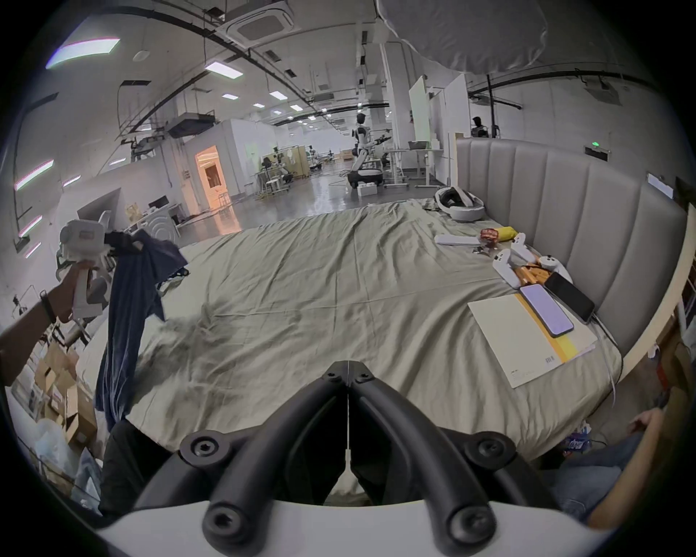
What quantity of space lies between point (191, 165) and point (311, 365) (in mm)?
8769

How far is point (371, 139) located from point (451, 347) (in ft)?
14.130

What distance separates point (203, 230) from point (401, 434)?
5.245 meters

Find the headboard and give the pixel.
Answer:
[564, 212]

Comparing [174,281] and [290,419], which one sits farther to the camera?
[174,281]

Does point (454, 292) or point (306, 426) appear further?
point (454, 292)

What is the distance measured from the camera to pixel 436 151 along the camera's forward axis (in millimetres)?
3232

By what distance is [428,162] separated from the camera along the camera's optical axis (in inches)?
151.35

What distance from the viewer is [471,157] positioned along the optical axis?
746 millimetres

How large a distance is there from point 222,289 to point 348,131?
7.230 metres

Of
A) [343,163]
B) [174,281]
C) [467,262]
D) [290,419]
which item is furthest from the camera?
[343,163]

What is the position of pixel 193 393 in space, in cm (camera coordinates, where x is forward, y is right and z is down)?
(29.4, -30.9, 22.9)

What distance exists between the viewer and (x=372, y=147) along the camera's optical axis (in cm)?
350.2

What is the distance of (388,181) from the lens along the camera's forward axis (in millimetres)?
4039

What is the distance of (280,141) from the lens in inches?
237.38

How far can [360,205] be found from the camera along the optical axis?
3.025 metres

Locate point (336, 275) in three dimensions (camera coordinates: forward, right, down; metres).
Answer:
(0.568, -0.032, -0.011)

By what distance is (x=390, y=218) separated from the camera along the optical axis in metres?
0.876
